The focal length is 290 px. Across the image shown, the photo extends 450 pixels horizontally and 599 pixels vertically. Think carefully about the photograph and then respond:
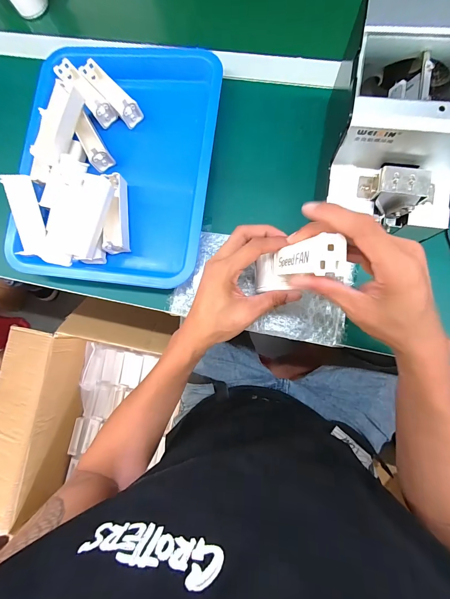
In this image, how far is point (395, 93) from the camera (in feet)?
0.912

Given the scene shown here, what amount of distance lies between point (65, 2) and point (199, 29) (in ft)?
0.864

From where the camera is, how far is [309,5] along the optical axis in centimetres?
58.1

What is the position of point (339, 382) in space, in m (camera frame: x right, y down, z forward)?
(0.223, 0.161, 0.557)

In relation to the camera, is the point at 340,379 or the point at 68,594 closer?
the point at 68,594

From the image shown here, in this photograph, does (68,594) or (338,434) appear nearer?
(68,594)

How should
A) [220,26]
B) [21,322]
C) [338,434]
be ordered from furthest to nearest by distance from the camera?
[21,322], [220,26], [338,434]

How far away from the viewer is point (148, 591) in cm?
16.3

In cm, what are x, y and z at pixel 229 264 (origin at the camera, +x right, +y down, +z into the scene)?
(0.5, -3.6, 29.6)

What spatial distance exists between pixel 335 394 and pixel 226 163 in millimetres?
451

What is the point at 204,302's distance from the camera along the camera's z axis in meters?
0.308

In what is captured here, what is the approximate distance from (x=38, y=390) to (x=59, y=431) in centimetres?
18.2

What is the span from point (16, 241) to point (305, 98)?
1.494ft

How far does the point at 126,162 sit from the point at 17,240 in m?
0.191

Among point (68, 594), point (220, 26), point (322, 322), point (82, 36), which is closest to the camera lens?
point (68, 594)

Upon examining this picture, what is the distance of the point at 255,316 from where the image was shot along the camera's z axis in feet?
1.023

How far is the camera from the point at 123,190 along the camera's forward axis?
39.2 centimetres

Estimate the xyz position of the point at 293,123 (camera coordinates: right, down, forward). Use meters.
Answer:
(0.102, -0.261, 0.425)

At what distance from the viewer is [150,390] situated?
0.338 meters

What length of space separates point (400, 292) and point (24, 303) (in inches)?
54.91

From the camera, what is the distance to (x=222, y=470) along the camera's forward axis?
26.8cm

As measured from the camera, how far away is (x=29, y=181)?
39.0 centimetres

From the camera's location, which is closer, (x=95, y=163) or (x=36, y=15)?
(x=95, y=163)
